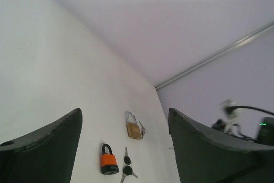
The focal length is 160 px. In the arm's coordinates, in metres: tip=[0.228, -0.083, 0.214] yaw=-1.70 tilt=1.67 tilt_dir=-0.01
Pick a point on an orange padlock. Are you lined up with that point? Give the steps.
Orange padlock: pixel (108, 162)
Spot straight below the gripper: (12, 172)
Error right in the image: about 0.180 m
Error up in the image: about 0.076 m
Image right, in the arm's axes = (cos(yaw), sin(yaw)) = (cos(-1.70), sin(-1.70)) = (-0.129, -0.992)
Image up, in the arm's axes = (-sin(yaw), cos(yaw)) = (0.992, -0.129)
Move = error right * image right + error up * image up = 0.180 * (-0.129, -0.992) + 0.076 * (0.992, -0.129) = (0.052, -0.188) m
Target = tip + move = (0.228, -0.083) + (0.052, -0.188) = (0.280, -0.271) m
Distance to move = sqrt(0.052^2 + (-0.188)^2) = 0.195 m
Lined up (within 0.02 m)? 0.195 >= 0.02, so no
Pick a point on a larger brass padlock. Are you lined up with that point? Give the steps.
Larger brass padlock: pixel (133, 128)
Spot straight below the gripper: (12, 172)
Error right in the image: about 0.292 m
Error up in the image: about 0.239 m
Image right, in the arm's axes = (cos(yaw), sin(yaw)) = (cos(-1.70), sin(-1.70)) = (-0.129, -0.992)
Image up, in the arm's axes = (-sin(yaw), cos(yaw)) = (0.992, -0.129)
Move = error right * image right + error up * image up = 0.292 * (-0.129, -0.992) + 0.239 * (0.992, -0.129) = (0.199, -0.320) m
Target = tip + move = (0.228, -0.083) + (0.199, -0.320) = (0.427, -0.403) m
Distance to move = sqrt(0.199^2 + (-0.320)^2) = 0.377 m
Lined up (within 0.02 m)? 0.377 >= 0.02, so no
